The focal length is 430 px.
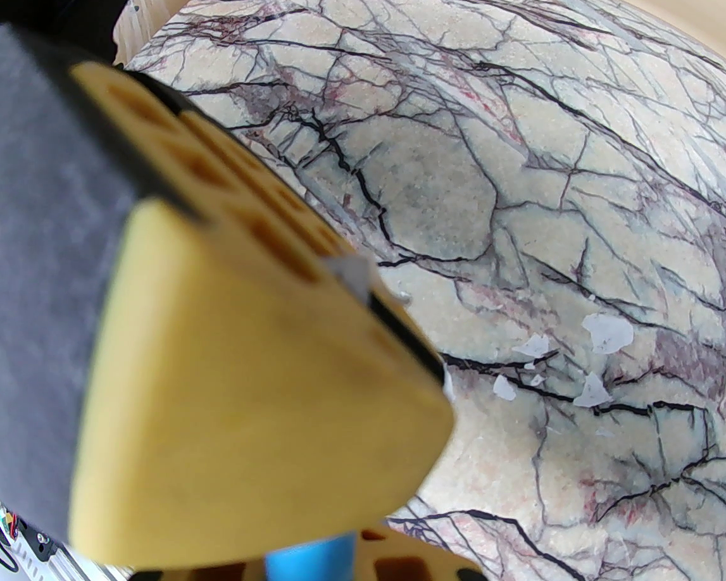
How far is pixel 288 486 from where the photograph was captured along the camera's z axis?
3.9cm

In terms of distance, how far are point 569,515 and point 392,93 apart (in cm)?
31.6

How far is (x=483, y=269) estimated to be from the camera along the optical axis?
24.9 centimetres

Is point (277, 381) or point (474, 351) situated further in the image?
point (474, 351)

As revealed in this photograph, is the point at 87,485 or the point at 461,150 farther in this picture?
the point at 461,150

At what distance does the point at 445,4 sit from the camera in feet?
1.099

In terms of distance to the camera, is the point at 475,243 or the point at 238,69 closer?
the point at 475,243

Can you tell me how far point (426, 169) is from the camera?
27.9 centimetres

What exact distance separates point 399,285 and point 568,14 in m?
0.326

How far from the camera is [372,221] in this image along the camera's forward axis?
0.275 metres

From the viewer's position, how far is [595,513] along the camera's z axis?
187 mm

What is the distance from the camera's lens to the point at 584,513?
18.9 centimetres

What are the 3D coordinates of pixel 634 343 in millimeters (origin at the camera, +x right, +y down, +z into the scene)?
(166, 32, 213)

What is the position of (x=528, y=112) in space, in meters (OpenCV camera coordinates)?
(0.127, -0.131, 0.278)

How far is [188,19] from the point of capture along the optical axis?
43.0 cm

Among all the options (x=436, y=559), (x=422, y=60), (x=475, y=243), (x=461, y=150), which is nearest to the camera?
(x=436, y=559)

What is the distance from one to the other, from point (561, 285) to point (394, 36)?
0.259 meters

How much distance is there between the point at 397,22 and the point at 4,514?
2.007 ft

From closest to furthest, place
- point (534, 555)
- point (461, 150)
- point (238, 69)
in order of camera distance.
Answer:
1. point (534, 555)
2. point (461, 150)
3. point (238, 69)

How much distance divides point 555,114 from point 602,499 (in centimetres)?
26.1

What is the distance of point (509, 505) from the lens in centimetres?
20.2

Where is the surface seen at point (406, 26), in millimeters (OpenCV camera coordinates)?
(48, -242, 333)

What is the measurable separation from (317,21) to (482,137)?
0.732 ft
